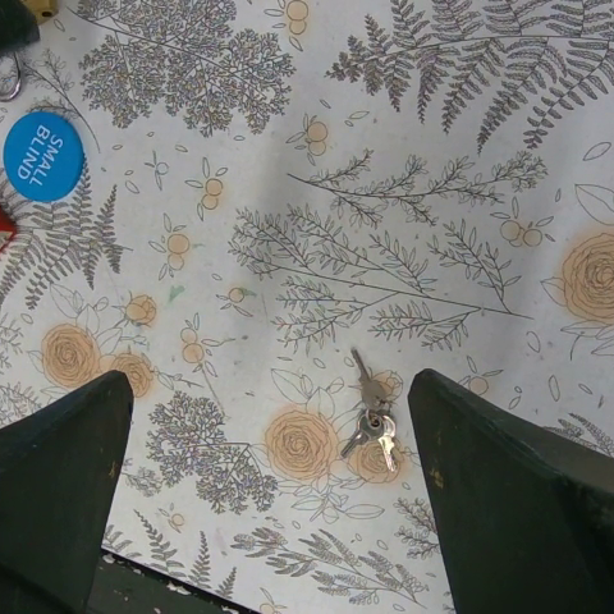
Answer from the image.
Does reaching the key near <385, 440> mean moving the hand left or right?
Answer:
right
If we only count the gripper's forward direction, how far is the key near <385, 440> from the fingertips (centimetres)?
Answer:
5.3 cm
